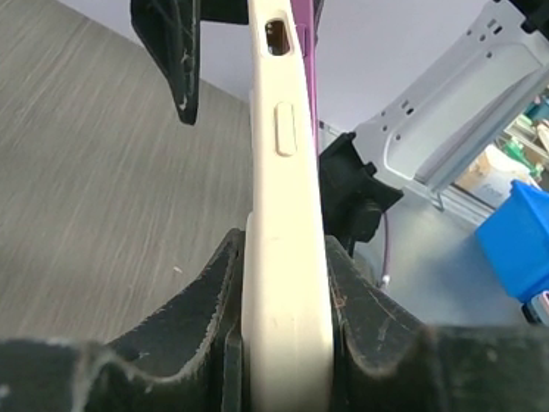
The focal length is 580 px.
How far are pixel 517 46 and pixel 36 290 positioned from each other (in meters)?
0.435

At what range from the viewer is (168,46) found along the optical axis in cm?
24.5

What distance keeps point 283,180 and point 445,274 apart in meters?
0.742

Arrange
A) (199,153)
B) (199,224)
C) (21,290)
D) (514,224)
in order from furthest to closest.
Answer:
1. (514,224)
2. (199,153)
3. (199,224)
4. (21,290)

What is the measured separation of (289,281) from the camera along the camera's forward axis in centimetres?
8.7

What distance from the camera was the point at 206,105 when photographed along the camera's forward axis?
77.0cm

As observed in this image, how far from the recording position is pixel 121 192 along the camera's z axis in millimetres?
574

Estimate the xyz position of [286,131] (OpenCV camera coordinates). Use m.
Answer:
(0.002, -0.014, 0.108)

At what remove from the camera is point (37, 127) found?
0.572 m

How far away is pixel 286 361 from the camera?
0.080 meters

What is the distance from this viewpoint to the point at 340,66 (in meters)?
0.856

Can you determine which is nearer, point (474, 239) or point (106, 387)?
point (106, 387)

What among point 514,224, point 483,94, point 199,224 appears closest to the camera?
point 483,94

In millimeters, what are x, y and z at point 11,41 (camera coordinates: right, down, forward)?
(-292, -182, 640)

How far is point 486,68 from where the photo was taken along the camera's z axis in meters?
0.488

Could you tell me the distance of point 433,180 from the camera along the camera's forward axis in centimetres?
93.2

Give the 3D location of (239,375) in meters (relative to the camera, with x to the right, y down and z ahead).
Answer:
(-0.005, 0.023, 0.080)

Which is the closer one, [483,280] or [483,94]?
[483,94]

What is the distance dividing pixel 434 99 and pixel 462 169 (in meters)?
0.434

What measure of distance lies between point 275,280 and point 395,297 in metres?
0.635

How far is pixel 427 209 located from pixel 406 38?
0.268 m

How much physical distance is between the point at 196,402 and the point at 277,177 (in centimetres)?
5.7

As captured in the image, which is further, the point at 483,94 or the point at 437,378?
the point at 483,94
